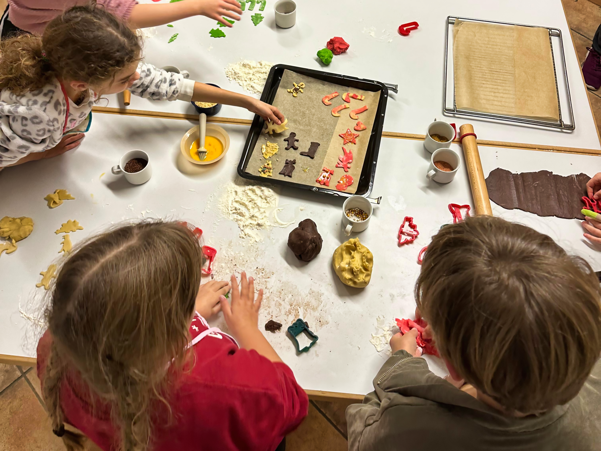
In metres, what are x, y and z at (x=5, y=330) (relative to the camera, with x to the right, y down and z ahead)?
(-0.76, 0.27, 0.97)

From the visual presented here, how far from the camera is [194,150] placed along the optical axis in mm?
1266

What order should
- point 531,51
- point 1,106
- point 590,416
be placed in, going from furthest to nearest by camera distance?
point 531,51, point 1,106, point 590,416

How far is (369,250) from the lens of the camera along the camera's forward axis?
3.52 ft

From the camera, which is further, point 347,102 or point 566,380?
point 347,102

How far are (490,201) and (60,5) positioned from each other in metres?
1.60

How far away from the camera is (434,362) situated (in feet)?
3.05

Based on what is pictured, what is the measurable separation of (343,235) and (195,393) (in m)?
0.61

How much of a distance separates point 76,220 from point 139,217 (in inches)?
7.2

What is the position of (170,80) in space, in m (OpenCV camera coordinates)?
(-0.43, -0.48, 1.24)

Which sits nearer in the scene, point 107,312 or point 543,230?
point 107,312

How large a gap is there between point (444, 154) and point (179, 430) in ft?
3.40

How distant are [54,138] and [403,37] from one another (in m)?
1.32

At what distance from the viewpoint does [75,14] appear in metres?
0.93

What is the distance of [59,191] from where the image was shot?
116cm

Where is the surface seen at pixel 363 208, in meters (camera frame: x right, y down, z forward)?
(0.19, -0.05, 1.12)

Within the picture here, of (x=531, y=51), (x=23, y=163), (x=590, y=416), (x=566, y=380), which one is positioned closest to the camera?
(x=566, y=380)

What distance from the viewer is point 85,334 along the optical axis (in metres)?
0.58

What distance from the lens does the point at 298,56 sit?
57.5 inches

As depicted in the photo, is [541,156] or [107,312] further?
[541,156]

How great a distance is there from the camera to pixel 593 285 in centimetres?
55

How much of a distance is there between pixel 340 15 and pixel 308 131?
615 millimetres

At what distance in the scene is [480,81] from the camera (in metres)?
1.39
